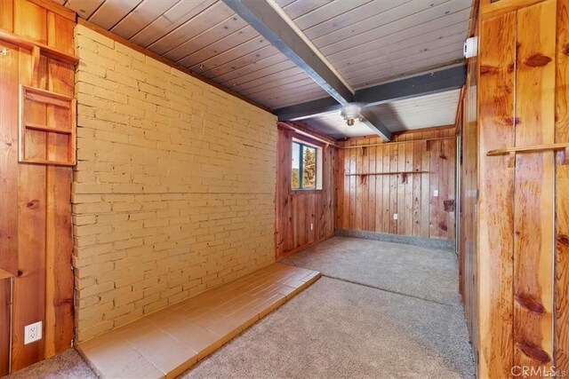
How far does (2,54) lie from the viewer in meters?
1.39

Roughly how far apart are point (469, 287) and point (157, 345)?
233cm

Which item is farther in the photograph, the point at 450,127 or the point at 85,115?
the point at 450,127

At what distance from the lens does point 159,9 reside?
5.03ft

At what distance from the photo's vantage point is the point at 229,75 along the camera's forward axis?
243 cm

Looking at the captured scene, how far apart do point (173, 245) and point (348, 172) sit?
4.31 meters

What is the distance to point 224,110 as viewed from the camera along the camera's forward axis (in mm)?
2674

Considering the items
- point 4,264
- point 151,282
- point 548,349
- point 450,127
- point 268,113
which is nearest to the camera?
point 548,349

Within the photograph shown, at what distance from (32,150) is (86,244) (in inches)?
27.4

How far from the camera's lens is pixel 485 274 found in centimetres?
126

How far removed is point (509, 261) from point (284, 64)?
86.2 inches

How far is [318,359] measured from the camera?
159cm

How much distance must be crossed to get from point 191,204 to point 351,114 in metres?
2.10

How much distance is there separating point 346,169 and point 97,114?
479cm

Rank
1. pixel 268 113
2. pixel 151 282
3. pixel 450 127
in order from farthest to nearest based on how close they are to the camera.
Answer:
pixel 450 127 → pixel 268 113 → pixel 151 282

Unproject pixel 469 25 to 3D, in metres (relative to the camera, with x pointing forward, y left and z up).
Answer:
(1.62, -1.29, 1.15)

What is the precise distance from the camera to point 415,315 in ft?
7.02

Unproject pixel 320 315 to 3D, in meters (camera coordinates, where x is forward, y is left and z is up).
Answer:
(2.13, -0.33, -1.16)

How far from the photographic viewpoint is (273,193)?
3.49m

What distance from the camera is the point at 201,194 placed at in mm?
2441

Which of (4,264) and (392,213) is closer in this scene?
(4,264)

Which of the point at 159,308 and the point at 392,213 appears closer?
the point at 159,308

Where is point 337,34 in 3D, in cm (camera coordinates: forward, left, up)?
(173, -39, 116)
